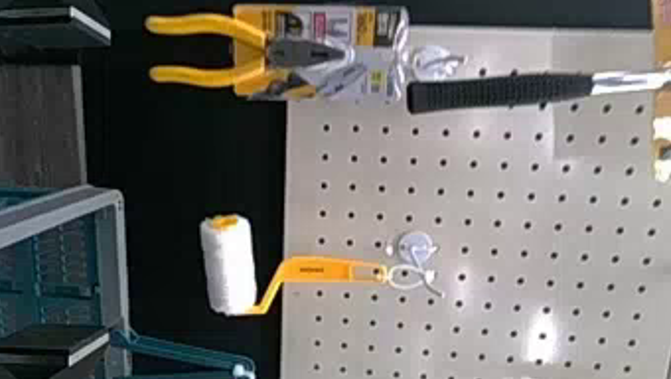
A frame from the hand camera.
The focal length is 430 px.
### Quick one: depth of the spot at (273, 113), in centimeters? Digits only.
44.9

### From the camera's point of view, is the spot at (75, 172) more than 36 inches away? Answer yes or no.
no

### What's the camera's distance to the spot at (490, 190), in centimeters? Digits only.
42.7

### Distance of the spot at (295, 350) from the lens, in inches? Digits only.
18.4

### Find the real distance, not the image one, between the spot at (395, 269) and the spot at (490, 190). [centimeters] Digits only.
12.2

